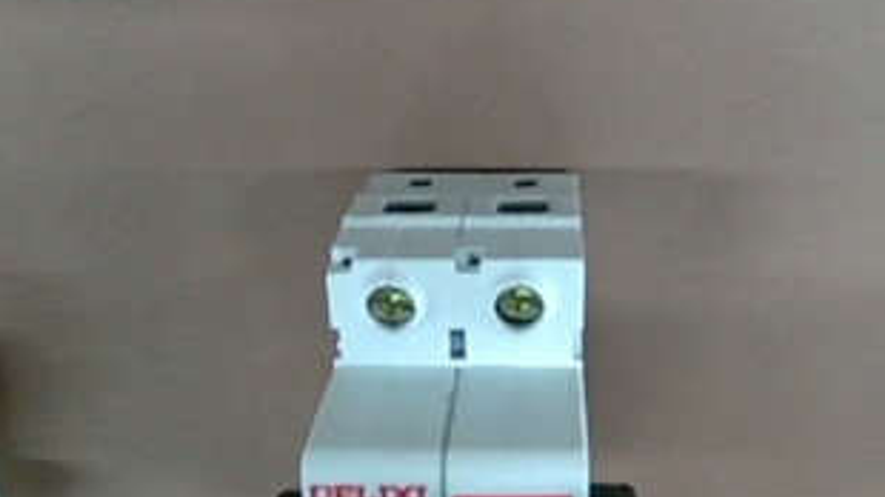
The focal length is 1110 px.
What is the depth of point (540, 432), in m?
0.144
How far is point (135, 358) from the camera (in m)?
0.211
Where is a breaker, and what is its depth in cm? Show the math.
Location: (446, 455)
Endpoints: (304, 477), (586, 477)
Apparent size = 586 − 304 = 282 px
True size ≈ 3.5 cm
Depth = focal length × true size ÷ apparent size = 1110 × 3.5 ÷ 282 = 13.8 cm
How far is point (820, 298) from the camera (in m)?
0.201
